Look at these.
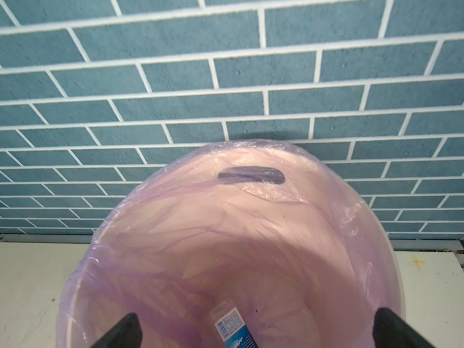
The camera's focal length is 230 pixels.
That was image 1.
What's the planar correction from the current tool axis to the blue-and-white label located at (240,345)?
left: 1.9 cm; down: 27.1 cm

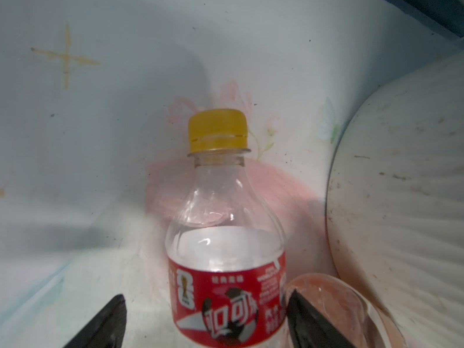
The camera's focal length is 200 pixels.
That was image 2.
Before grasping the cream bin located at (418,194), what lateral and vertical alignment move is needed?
right: 12.1 cm; up: 3.6 cm

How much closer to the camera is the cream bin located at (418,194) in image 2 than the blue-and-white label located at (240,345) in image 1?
24.5 cm

